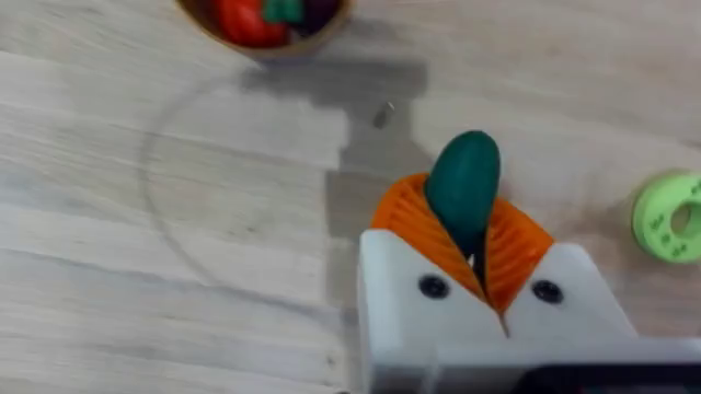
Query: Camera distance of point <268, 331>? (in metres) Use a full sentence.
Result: Looking through the camera, point <268, 331> is about 0.401 metres away.
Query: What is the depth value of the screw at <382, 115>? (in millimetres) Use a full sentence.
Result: The screw at <382, 115> lies at roughly 389 millimetres from the camera.
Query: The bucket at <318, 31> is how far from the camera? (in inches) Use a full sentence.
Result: The z-distance from the camera to the bucket at <318, 31> is 12.6 inches.
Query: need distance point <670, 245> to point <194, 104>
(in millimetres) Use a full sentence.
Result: Measured in 3D, the distance from point <670, 245> to point <194, 104> is 485 millimetres.
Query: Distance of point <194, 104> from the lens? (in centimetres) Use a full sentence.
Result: Measured from the camera, point <194, 104> is 38.0 centimetres away.
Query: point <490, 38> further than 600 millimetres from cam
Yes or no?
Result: no
